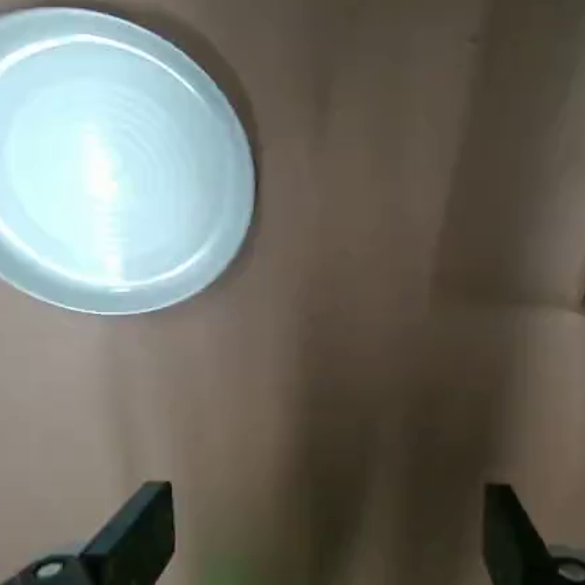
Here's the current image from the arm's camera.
How far away along the pointing direction is the gray plate seen at 87,158 from the gripper fingertips (cm)?

Estimated 18.6 cm.

Find how much the gray plate seen at 87,158 is above or below the end effector axis, per the wrist camera. In cm, please.

Move 12.8 cm up.

Relative to the gripper, how far over to the left or right is the gray plate seen at 87,158 (cm)?

For the gray plate seen at 87,158: 16.4 cm left.

